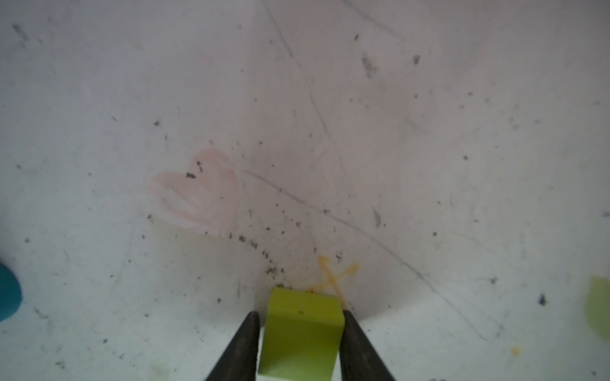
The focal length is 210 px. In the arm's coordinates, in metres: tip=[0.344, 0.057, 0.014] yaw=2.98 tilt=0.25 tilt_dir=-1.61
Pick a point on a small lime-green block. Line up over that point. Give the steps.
Small lime-green block: at (306, 320)
Where the gripper would land: (296, 324)
Gap right in the image ≈ 0.004 m
Gap up in the image ≈ 0.012 m
Image right, in the arm's axes = (cos(yaw), sin(yaw)) = (cos(2.98), sin(2.98)) = (-0.987, 0.161)
Image up, in the arm's axes = (-sin(yaw), cos(yaw)) = (-0.161, -0.987)
Move = gap right × image right + gap up × image up = 0.004 × (-0.987, 0.161) + 0.012 × (-0.161, -0.987) = (-0.006, -0.011) m
Goal = tip + move = (0.344, 0.057) + (-0.006, -0.011) = (0.338, 0.046) m
Distance to move = √((-0.006)² + (-0.011)²) = 0.013 m
Already lined up (within 0.02 m)? 0.013 < 0.02, so yes
